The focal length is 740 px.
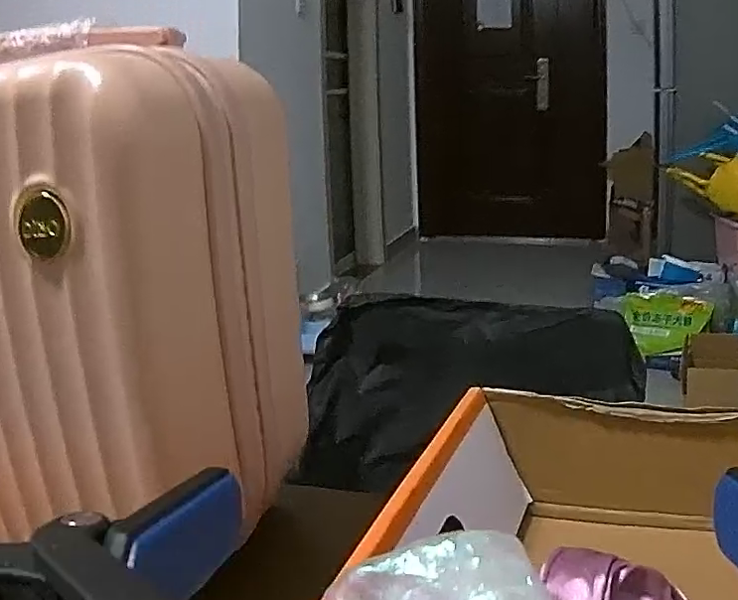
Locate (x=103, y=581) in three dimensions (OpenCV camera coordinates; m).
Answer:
(-0.034, 0.034, 0.083)

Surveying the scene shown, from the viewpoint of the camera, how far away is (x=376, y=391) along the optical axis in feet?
3.648

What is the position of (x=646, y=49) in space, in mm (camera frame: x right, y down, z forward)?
(1638, -1527, 4084)

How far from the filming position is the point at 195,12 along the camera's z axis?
2.473m

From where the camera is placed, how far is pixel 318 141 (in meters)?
3.300

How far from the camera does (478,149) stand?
4562mm

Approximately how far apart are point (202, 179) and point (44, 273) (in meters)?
0.070

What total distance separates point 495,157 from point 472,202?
32.5cm

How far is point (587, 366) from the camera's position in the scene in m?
0.984

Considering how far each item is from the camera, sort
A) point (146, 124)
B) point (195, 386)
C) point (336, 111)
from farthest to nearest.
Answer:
point (336, 111) → point (195, 386) → point (146, 124)

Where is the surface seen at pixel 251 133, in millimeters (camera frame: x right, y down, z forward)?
(-53, -73, 321)

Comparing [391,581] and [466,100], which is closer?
[391,581]

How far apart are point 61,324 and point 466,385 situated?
84.8 cm

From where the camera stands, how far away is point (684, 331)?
2234mm

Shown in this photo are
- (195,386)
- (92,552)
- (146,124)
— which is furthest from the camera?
(195,386)

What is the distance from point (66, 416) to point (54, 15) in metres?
2.871

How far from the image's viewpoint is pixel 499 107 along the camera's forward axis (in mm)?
4451

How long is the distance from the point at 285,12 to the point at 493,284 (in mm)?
1743

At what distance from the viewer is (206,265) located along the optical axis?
28.6cm

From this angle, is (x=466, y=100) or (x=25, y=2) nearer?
(x=25, y=2)

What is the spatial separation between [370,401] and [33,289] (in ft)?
2.838

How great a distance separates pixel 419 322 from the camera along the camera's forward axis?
3.711 ft

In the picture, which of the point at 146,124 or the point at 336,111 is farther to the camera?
the point at 336,111
